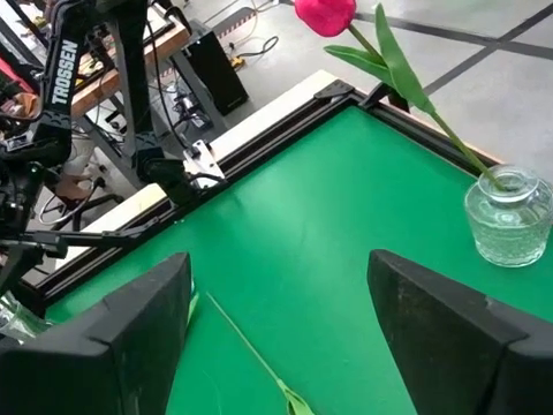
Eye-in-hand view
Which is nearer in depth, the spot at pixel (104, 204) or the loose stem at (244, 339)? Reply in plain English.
Of the spot at pixel (104, 204) and the loose stem at (244, 339), the camera is closer to the loose stem at (244, 339).
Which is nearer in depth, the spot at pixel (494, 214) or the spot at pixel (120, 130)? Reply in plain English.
Of the spot at pixel (494, 214) and the spot at pixel (120, 130), the camera is closer to the spot at pixel (494, 214).
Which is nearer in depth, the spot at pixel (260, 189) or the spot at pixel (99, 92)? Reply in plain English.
Of the spot at pixel (260, 189) and the spot at pixel (99, 92), the camera is closer to the spot at pixel (260, 189).
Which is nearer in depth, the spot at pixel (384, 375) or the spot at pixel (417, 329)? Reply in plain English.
Of the spot at pixel (384, 375) and the spot at pixel (417, 329), the camera is closer to the spot at pixel (417, 329).
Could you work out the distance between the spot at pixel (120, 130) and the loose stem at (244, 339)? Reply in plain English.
The actual distance between the spot at pixel (120, 130) and the loose stem at (244, 339) is close to 223.7 cm.
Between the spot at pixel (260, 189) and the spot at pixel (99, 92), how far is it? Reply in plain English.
The Euclidean distance from the spot at pixel (99, 92) to the spot at pixel (260, 189) measures 157.5 cm.
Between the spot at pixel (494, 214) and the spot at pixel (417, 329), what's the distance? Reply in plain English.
The estimated distance from the spot at pixel (417, 329) to the spot at pixel (494, 214) is 34.4 cm.
